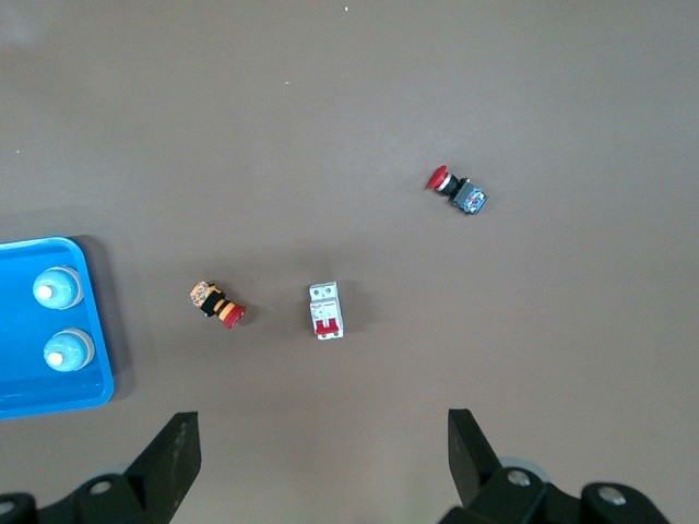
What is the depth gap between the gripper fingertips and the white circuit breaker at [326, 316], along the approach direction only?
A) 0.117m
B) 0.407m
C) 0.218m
B) 0.407m
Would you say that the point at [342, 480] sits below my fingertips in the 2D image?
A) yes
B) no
A) yes
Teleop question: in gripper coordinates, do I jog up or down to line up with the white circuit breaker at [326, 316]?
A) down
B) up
A) down
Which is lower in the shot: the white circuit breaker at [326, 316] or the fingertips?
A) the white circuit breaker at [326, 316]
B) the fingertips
B) the fingertips
